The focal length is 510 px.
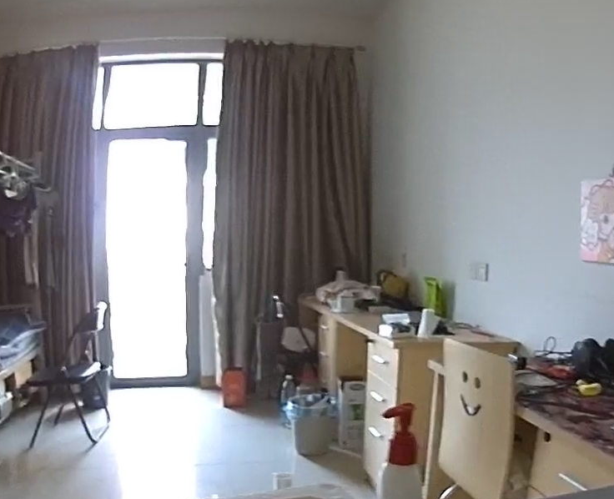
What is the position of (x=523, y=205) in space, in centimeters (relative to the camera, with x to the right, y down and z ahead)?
(91.0, -22.6, 206.9)

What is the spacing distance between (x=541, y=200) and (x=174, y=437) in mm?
2303

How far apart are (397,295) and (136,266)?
1981mm

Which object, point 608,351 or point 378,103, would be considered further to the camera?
point 378,103

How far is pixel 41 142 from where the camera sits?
138.15 inches

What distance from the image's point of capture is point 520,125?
6.893 feet

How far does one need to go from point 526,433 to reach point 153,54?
3.790m

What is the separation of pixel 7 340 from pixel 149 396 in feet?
3.818

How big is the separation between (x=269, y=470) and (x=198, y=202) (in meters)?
2.234

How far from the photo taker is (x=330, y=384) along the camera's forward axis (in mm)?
2820

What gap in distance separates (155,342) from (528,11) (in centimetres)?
334.9

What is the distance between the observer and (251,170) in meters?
3.874

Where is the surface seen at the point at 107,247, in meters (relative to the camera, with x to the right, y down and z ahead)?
(-1.518, -0.076, 3.754)

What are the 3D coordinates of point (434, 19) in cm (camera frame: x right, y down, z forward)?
(75.6, -149.1, 295.0)

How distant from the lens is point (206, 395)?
361.6 cm

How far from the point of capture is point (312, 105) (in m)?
3.980

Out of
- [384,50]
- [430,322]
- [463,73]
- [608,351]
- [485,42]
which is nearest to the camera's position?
[608,351]

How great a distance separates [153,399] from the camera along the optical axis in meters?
3.478

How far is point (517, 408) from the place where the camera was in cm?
109.2

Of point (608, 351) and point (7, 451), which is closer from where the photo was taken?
point (608, 351)

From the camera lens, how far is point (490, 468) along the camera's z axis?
3.845 feet

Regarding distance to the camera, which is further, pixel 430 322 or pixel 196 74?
pixel 196 74

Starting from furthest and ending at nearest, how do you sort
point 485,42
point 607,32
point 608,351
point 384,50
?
point 384,50, point 485,42, point 607,32, point 608,351
